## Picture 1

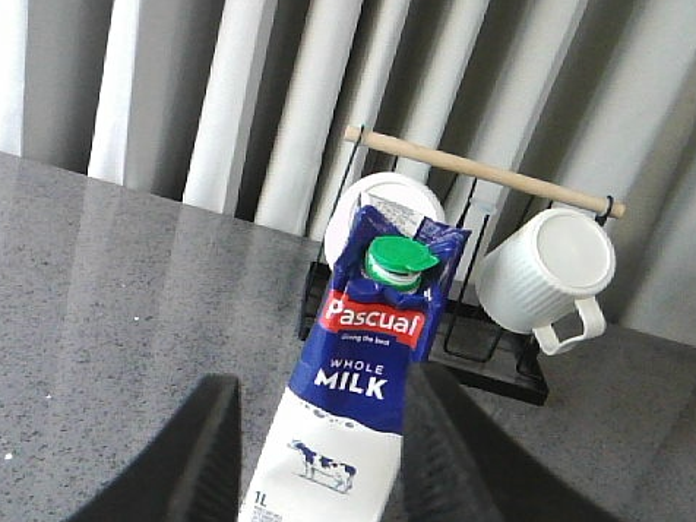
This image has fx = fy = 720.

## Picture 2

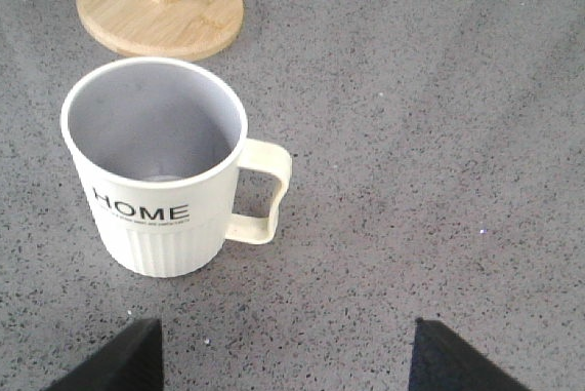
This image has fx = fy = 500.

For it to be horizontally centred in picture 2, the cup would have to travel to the right.
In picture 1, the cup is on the right.
